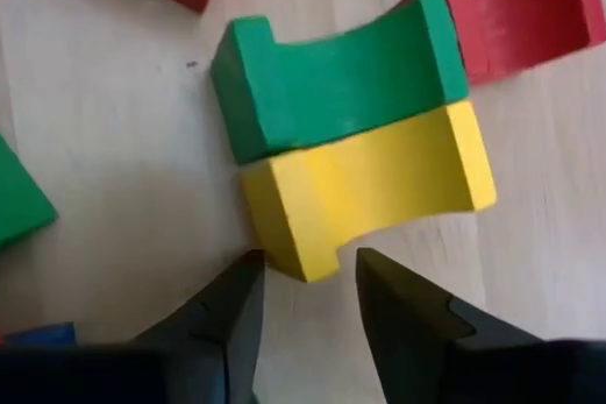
fingertip-to-yellow arch block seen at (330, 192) distance = 0.022 m
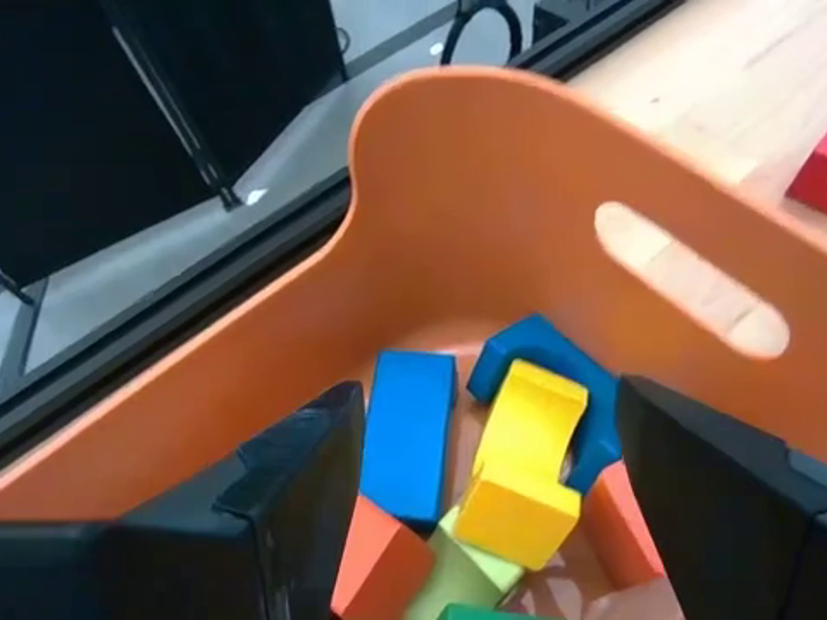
fingertip-to-orange bin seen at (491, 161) distance = 0.090 m
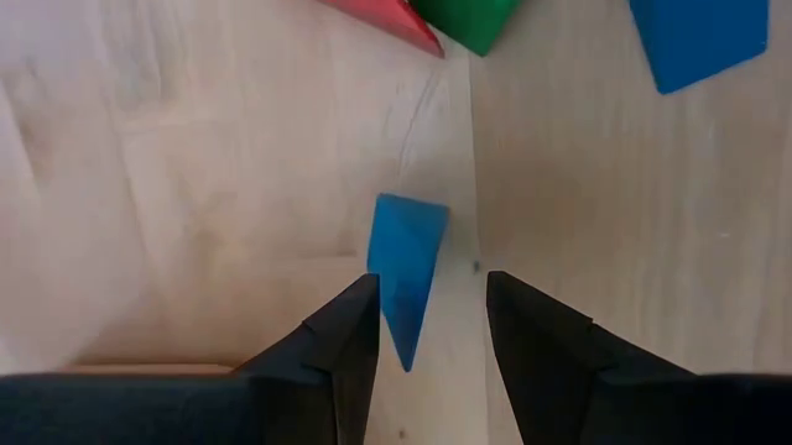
fingertip-to-blue block seen at (702, 35) distance = 0.109 m
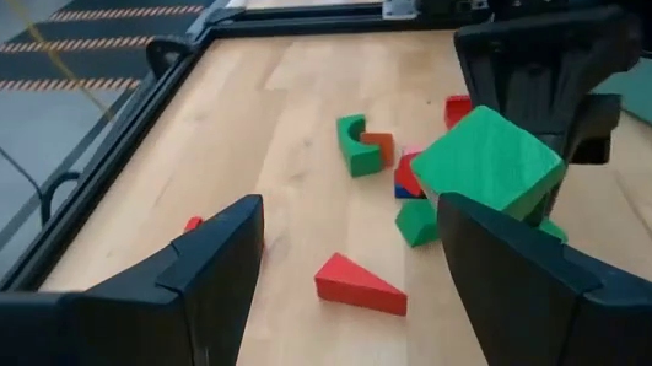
fingertip-to-orange block seen at (380, 139) distance = 0.277 m
